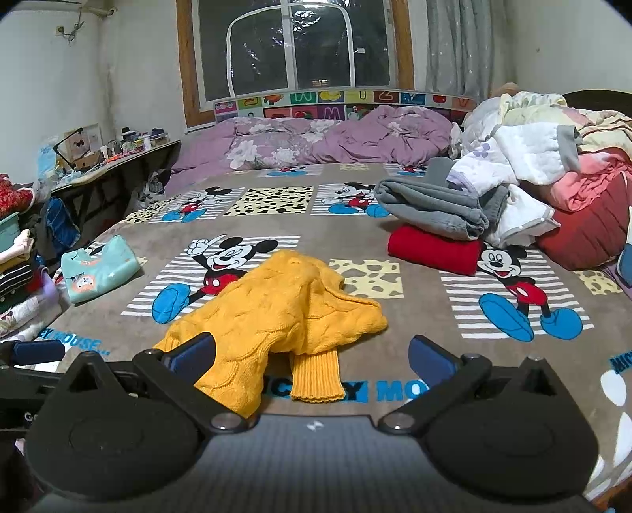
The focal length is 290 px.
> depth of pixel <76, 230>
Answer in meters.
1.190 m
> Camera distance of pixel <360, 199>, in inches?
37.4 in
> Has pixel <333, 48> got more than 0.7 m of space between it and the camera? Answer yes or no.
Yes
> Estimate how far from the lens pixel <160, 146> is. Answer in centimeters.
170.3 cm
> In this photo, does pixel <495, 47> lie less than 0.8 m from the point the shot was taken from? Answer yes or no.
No
